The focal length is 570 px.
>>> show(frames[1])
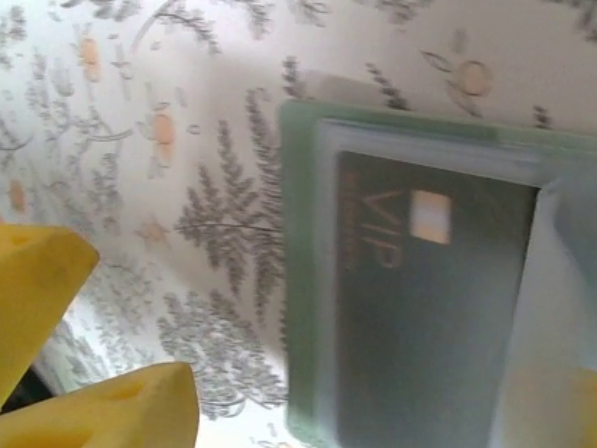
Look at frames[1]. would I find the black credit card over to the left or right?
right
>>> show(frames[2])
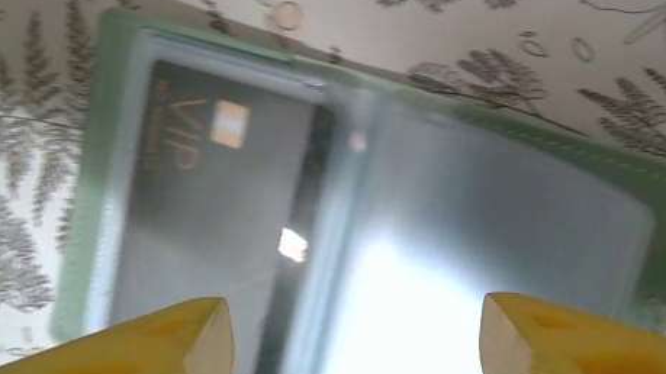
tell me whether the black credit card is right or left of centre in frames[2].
left
